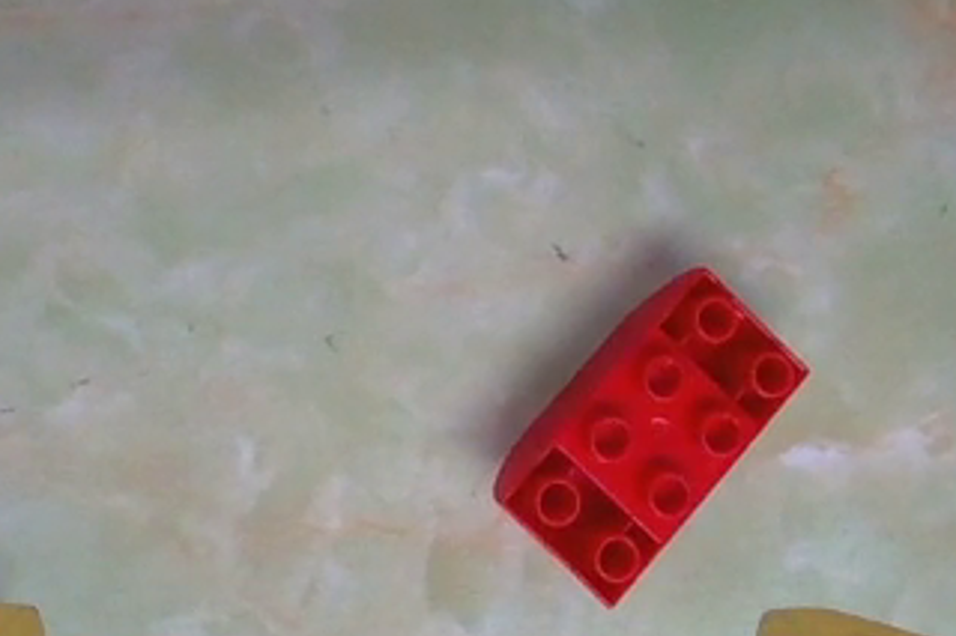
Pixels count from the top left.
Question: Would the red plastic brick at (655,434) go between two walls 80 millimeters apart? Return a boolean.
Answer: true

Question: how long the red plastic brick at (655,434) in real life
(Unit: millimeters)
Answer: 63

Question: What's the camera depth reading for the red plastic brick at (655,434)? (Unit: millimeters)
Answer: 233

